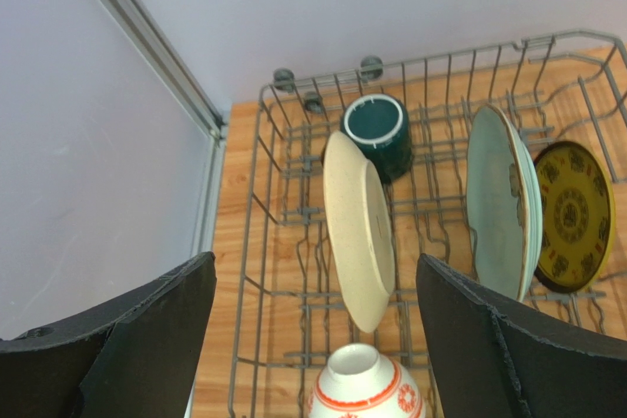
Give the vector from the gripper fingertips to the dark green mug in centimetres, in the camera frame with x forward, y right, z up.
Answer:
(29.9, 7.2, 11.5)
